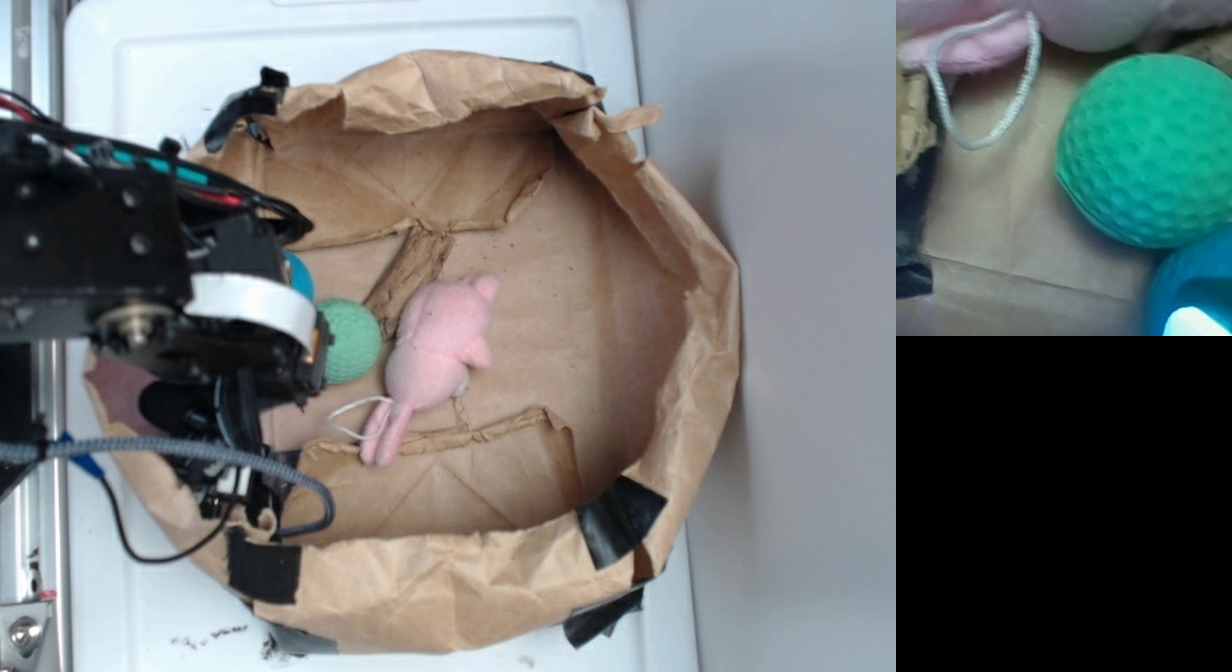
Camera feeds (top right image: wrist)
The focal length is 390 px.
Need depth of the point at (1106, 41) from the camera. Tell me briefly. Answer: About 86 mm.
Need depth of the green ball seen at (1160, 152) from the camera. Tell me briefly. Answer: About 72 mm.
Need depth of the point at (1089, 151) from the camera. Tell me briefly. Answer: About 76 mm.
Need depth of the point at (923, 135) from the camera. Tell me briefly. Answer: About 74 mm.
Need depth of the point at (936, 100) from the camera. Tell me briefly. Answer: About 83 mm.
Need depth of the point at (1156, 80) from the camera. Tell me briefly. Answer: About 75 mm.
For the log: distance between the green ball seen at (1160, 152) and the point at (1048, 29)? Tell me briefly. Answer: Around 36 mm, point to point.
Estimate the camera's range to the point at (1048, 29). Tell me briefly. Answer: 85 mm, roughly.
